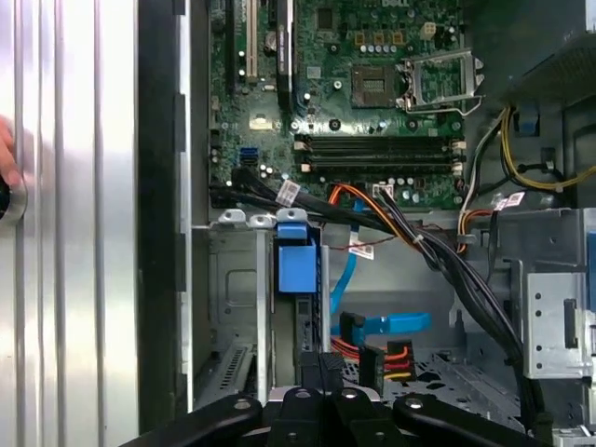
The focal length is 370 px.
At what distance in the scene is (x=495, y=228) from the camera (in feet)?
0.949

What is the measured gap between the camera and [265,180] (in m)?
0.354

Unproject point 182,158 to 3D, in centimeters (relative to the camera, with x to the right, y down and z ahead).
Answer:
(-6.2, -3.8, 20.3)

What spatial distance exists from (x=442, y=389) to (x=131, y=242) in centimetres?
31.8

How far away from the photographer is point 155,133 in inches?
7.73

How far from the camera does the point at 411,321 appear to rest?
19.4cm

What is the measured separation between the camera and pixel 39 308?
37.2 centimetres

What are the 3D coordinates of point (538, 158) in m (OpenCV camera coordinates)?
(0.246, -0.070, 0.371)

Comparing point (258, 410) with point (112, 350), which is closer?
point (258, 410)

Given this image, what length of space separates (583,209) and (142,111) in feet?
0.840

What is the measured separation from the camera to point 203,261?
0.342 m

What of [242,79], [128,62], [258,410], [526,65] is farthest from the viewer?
[128,62]

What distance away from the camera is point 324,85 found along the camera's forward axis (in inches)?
14.13

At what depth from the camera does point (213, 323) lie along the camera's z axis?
1.196 ft

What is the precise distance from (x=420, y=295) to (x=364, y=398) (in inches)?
10.89

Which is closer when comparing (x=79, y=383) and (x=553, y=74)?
(x=553, y=74)

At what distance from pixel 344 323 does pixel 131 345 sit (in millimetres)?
273

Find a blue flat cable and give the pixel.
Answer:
(386,325)
